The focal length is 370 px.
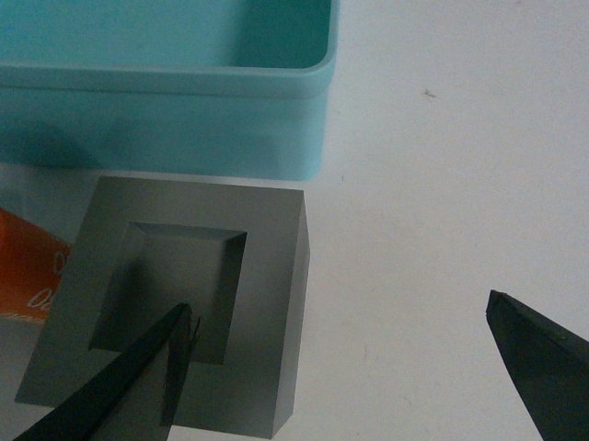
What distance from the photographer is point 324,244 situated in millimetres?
232

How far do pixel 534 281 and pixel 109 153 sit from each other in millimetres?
274

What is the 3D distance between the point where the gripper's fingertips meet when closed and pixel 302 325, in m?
0.11

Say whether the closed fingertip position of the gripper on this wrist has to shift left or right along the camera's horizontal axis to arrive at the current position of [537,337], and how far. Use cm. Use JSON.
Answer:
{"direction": "right", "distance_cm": 4.7}

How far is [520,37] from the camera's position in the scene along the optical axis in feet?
0.94

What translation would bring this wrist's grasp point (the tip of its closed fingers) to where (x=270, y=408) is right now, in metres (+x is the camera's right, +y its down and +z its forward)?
(-0.016, 0.039, 0.022)

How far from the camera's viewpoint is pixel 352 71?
0.28 m

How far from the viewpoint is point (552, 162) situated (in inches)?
9.57

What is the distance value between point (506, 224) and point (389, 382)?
0.12 m

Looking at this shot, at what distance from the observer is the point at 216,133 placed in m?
0.20

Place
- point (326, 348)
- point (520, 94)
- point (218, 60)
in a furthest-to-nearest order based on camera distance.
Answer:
1. point (218, 60)
2. point (520, 94)
3. point (326, 348)

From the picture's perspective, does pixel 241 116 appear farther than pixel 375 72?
No

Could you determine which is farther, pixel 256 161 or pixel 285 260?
pixel 256 161

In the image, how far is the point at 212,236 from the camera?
0.16 m

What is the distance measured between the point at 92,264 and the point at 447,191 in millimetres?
208

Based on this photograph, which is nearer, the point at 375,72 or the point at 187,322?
the point at 187,322

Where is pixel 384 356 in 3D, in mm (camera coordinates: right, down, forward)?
(50, 74, 204)

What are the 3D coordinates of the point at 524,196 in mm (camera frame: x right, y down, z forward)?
(148, -19, 235)

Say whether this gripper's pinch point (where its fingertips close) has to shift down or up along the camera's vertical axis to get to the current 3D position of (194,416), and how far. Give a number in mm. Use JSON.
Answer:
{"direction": "down", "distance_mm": 42}

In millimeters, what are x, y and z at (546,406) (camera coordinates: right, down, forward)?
(56, 41, 81)

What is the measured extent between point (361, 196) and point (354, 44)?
0.14 m

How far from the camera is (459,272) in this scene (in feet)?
0.72

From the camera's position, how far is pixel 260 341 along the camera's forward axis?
132mm

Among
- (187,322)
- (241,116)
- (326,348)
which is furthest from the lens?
(326,348)

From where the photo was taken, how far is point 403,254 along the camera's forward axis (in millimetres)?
225

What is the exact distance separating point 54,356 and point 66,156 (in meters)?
0.16

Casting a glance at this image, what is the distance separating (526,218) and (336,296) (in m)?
0.13
